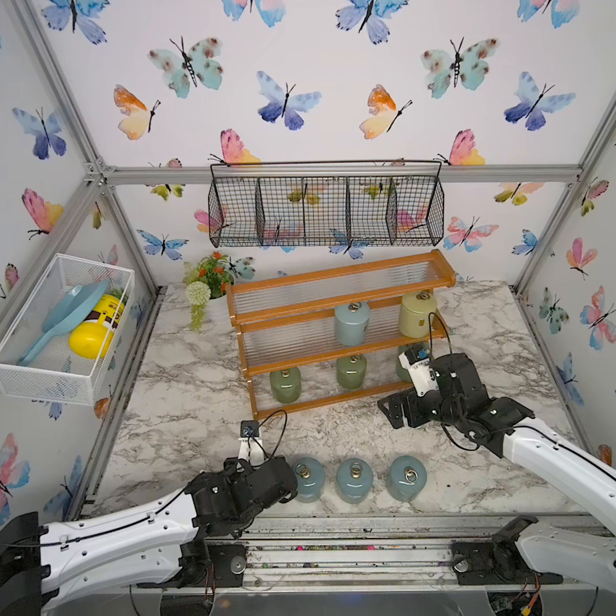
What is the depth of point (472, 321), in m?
1.154
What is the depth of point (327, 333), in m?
0.928
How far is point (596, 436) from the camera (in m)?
0.962
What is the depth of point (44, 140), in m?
0.804
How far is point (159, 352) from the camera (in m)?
1.089
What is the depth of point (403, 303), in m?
0.884
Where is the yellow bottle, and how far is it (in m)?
(92, 339), 0.710 m
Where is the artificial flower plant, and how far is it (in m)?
(208, 277), 1.053 m
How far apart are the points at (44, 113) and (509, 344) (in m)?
1.249
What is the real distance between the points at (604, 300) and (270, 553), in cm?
93.6
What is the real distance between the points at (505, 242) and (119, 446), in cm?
117.8
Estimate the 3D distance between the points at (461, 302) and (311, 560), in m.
0.829
